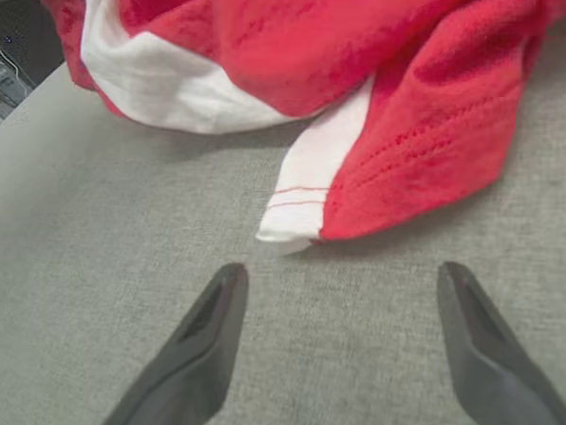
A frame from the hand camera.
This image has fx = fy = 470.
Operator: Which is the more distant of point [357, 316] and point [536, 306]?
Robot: I think point [357, 316].
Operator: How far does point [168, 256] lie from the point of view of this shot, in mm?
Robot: Approximately 180 mm.
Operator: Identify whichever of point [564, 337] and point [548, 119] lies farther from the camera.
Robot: That would be point [548, 119].
